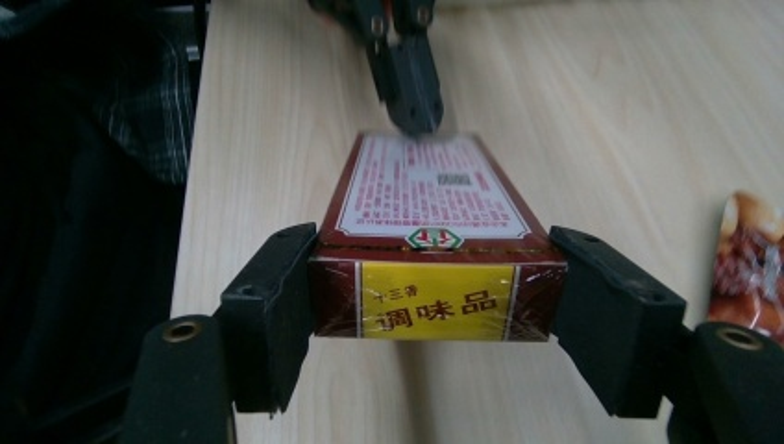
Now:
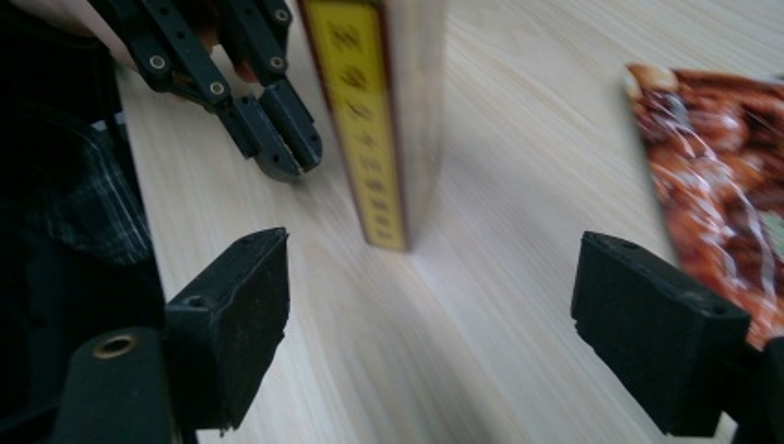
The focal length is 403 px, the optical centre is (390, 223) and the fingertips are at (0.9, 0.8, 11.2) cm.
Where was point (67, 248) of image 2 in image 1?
[118, 150]
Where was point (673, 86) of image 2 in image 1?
[778, 235]
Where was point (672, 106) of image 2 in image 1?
[766, 261]
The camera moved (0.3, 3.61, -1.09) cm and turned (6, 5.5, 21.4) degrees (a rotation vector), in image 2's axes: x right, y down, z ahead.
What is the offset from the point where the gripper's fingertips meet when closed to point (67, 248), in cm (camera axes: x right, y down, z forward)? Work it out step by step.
Match in image 1: (118, 150)
Lens distortion: small
Without the rotation = (118, 150) rotated by (-6, -5.5, -21.4) degrees = (58, 307)
Disparity in y = 307 - 248 = 59 px
Pixels from centre = 307 - 223 = 84 px
Depth = (focal length * move down - pixels from centre * move ahead) / disparity = (403 * 3.61 - 84 * (-1.09)) / 59 = (1454.83 - (-91.56)) / 59 = 1546.39 / 59 = 26.2 cm
Right of the camera ≈ -21.3 cm
Down from the camera ≈ 1.7 cm
Offset = (right, down, depth) - fingertips = (-21.3, 1.7, 26.2) - (0.9, 0.8, 11.2) = (-22.2, 0.9, 15.0) cm
Between the fingers? no
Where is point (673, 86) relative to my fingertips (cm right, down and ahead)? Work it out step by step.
Match in image 1: (778, 235)
Lens distortion: small
Without the rotation = (778, 235) rotated by (-6, -5.5, -21.4) degrees = (695, 150)
Disparity in y = 150 - 86 = 64 px
Pixels from centre = 150 - 223 = -73 px
Depth = (focal length * move down - pixels from centre * move ahead) / disparity = (403 * 3.61 - (-73) * (-1.09)) / 64 = (1454.83 - 79.57) / 64 = 1375.26 / 64 = 21.5 cm
Right of the camera ≈ 15.3 cm
Down from the camera ≈ -7.4 cm
Offset = (right, down, depth) - fingertips = (15.3, -7.4, 21.5) - (0.9, 0.8, 11.2) = (14.4, -8.2, 10.3) cm
Between the fingers? no
